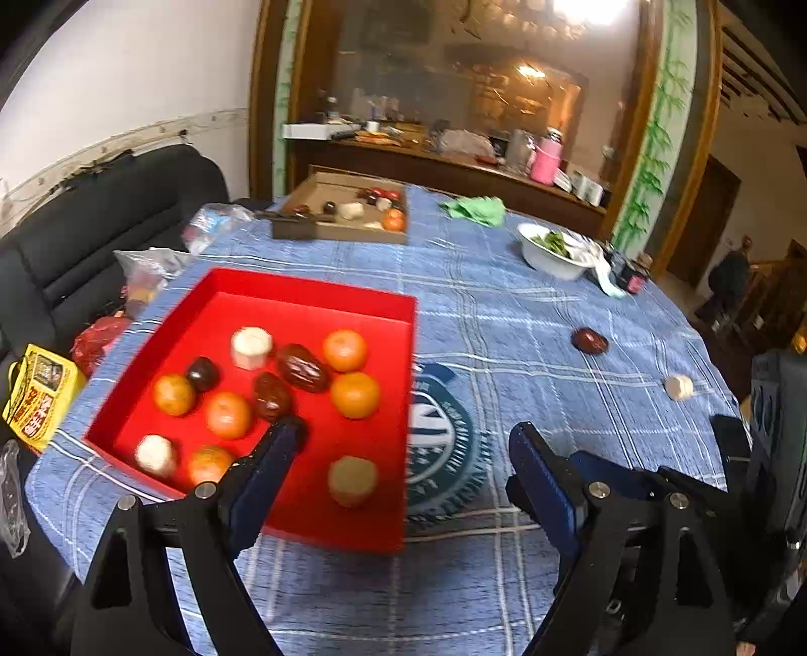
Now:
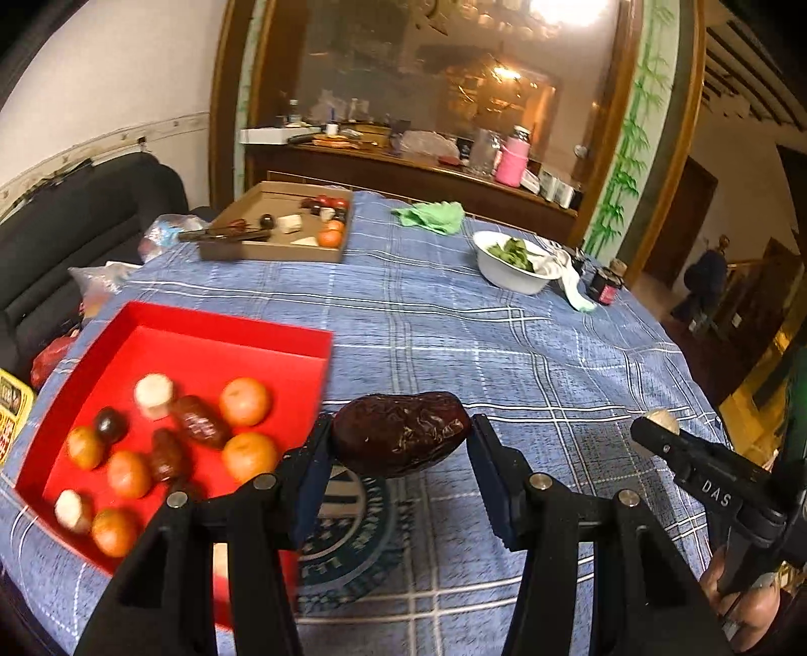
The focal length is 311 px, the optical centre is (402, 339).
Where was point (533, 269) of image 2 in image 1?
[571, 257]
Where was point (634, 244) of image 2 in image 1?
[658, 242]
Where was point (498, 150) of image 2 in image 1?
[532, 150]
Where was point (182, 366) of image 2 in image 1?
[271, 325]
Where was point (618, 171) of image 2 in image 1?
[643, 171]
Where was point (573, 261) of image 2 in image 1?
[604, 253]
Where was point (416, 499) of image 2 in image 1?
[493, 431]
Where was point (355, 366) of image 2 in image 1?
[432, 328]
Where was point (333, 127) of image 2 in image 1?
[374, 125]
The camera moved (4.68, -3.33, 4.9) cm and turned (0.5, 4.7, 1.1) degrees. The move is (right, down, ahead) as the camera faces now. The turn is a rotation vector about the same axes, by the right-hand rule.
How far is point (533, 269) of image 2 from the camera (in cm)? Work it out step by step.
Same point in image 1: (571, 257)
Lens distortion: too large to triangulate
Depth by eye ≈ 46.0 cm
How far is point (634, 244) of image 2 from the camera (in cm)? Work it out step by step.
Same point in image 1: (658, 242)
Lens distortion: too large to triangulate
Depth by eye ≈ 80.3 cm
